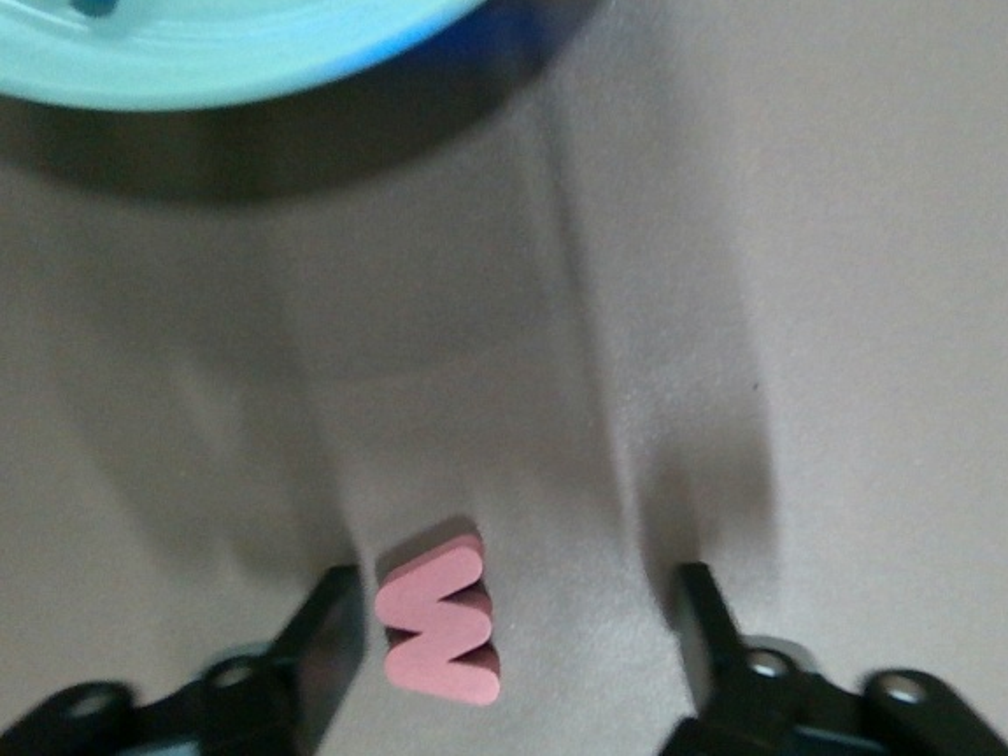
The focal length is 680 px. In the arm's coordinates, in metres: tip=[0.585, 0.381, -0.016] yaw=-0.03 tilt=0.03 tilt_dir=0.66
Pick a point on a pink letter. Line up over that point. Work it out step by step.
Pink letter: at (440, 625)
Spot straight below the gripper: (520, 584)
Error right in the picture ≈ -0.016 m
Error up in the picture ≈ 0.000 m
Picture right, in the arm's axes = (cos(yaw), sin(yaw)) = (cos(-0.03), sin(-0.03)) = (1.000, -0.030)
Picture up, in the arm's axes = (-sin(yaw), cos(yaw)) = (0.030, 1.000)
Move = error right · picture right + error up · picture up = -0.016 · (1.000, -0.030) + 0.000 · (0.030, 1.000) = (-0.016, 0.000) m
Target = tip + move = (0.585, 0.381) + (-0.016, 0.000) = (0.569, 0.381) m
Distance to move = √((-0.016)² + 0.000²) = 0.016 m
Lined up before the move (within 0.02 m)? 0.016 < 0.02, so yes
